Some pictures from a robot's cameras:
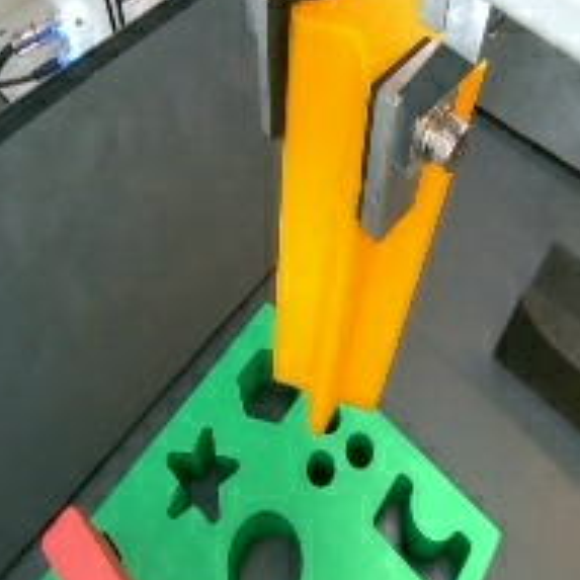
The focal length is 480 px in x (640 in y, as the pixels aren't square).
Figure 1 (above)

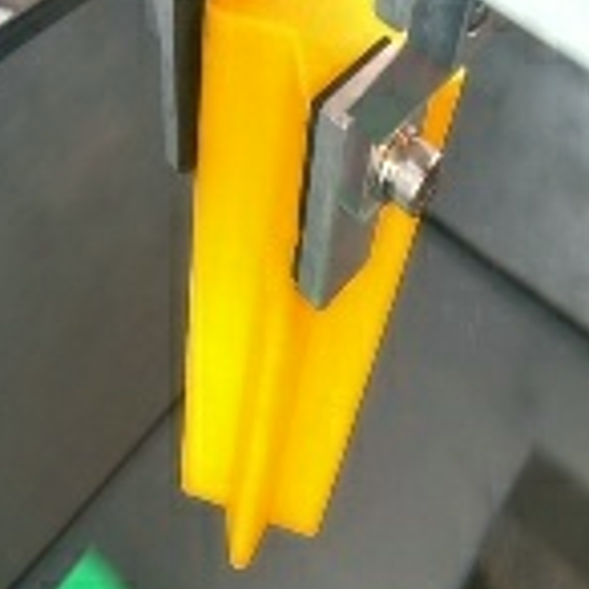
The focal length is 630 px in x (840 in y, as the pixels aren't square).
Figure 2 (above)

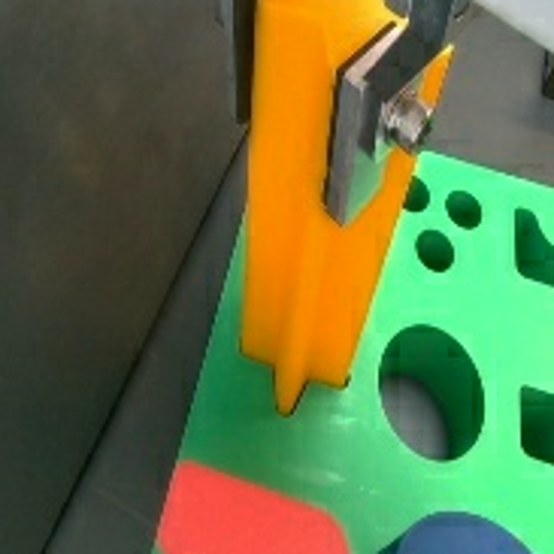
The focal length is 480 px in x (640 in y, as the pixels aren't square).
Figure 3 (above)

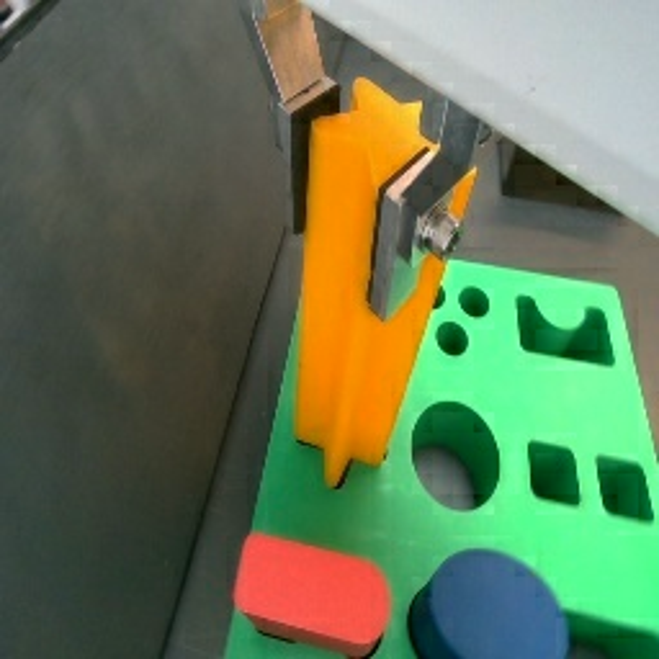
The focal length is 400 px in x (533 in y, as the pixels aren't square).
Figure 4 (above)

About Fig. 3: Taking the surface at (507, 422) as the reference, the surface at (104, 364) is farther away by 1.5 inches.
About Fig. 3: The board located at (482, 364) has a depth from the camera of 9.5 inches.
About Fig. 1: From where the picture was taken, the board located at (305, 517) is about 13.8 inches away.
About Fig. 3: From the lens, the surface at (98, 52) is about 10.6 inches away.
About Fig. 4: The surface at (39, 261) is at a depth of 9.0 inches.
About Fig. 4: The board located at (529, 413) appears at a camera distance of 9.9 inches.
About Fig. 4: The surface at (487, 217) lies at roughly 15.8 inches from the camera.
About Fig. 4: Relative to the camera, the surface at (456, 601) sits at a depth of 6.4 inches.
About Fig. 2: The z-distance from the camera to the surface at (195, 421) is 7.6 inches.
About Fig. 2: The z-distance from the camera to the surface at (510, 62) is 21.5 inches.
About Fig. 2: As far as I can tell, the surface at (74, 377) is 15.9 inches from the camera.
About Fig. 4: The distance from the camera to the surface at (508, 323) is 11.1 inches.
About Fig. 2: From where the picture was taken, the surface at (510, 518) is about 17.1 inches away.
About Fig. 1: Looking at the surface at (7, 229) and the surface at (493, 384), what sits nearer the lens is the surface at (7, 229).
